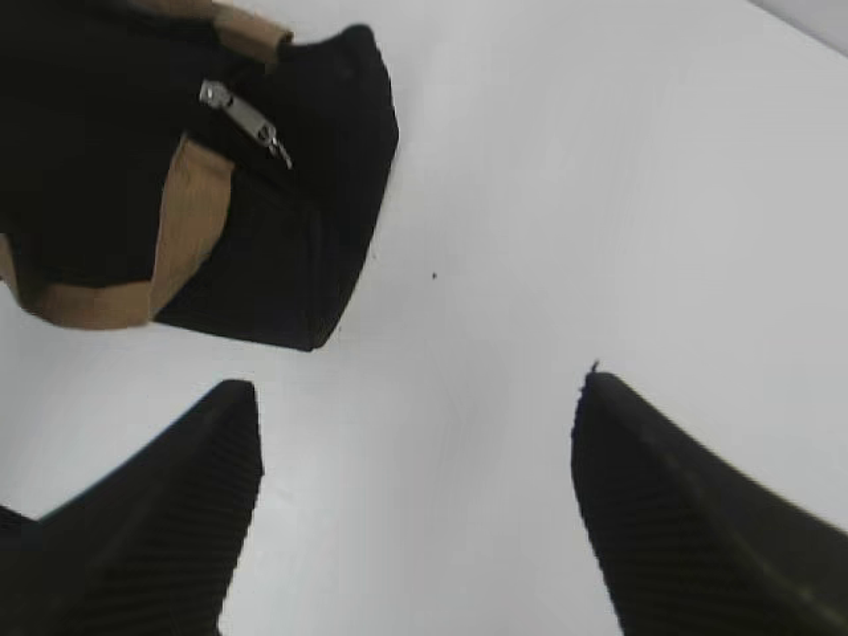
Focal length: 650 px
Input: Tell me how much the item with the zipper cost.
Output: I can't tell its price from the photo.
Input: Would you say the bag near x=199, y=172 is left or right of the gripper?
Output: Left.
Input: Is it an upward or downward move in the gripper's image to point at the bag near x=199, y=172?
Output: Up.
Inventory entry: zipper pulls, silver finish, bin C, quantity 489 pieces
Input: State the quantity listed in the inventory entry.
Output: The listed quantity is 489 pieces.
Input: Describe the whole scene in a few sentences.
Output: A black fabric item with tan trim and a metal zipper pull, probably a bag or pouch, lies at the upper left on a plain white surface. Two dark, ridged gripper fingers reach in from the bottom left and bottom right. The rest of the surface is mostly bare, apart from a few tiny dark specks.
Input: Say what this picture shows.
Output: It shows a black and tan fabric item with a zipper on a white surface, with two dark gripper fingers at the lower edges.
